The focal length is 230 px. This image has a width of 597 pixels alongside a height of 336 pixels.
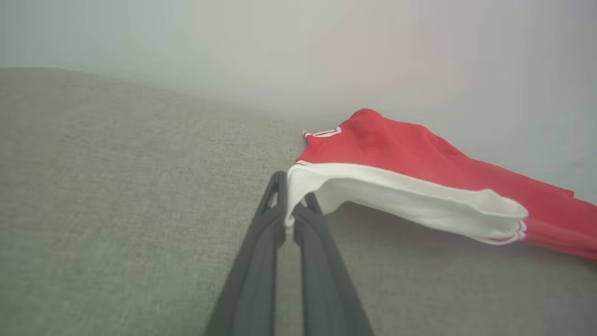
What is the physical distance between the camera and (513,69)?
0.368 m

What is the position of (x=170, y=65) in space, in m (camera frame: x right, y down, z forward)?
(-0.227, -0.169, 0.409)

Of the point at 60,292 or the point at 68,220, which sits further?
the point at 68,220

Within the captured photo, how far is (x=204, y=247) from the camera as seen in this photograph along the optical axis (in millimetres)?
144

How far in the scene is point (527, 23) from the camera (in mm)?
324

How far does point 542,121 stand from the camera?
424 millimetres

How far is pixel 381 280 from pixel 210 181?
147mm

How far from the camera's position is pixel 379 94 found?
415 millimetres

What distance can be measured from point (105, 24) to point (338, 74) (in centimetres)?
40.2

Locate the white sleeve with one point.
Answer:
(396, 196)

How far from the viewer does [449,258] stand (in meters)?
0.189

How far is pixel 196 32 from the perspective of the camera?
1.216ft

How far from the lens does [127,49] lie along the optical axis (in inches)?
15.58

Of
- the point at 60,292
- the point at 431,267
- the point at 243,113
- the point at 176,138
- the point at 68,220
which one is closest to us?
the point at 60,292

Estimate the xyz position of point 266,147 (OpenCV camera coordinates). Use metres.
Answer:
(-0.032, -0.013, 0.237)

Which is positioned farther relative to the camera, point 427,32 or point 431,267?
point 427,32

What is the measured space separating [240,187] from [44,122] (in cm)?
17.6

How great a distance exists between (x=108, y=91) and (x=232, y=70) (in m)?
0.206

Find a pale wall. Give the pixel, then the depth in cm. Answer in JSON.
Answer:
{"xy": [280, 41], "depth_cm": 37.0}
